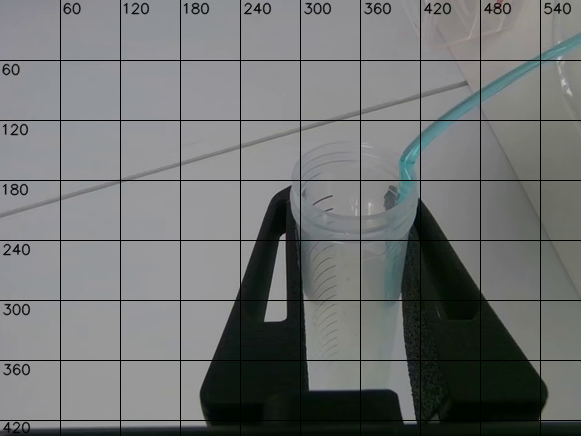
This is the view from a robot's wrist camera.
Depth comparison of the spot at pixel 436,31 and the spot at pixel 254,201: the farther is the spot at pixel 254,201.
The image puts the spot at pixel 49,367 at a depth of 14.2 inches.
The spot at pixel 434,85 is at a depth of 15.4 inches.
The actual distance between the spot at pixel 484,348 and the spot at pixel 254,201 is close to 12.6 inches.
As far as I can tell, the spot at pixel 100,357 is 14.0 inches from the camera.
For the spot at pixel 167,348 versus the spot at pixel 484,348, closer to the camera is the spot at pixel 484,348.
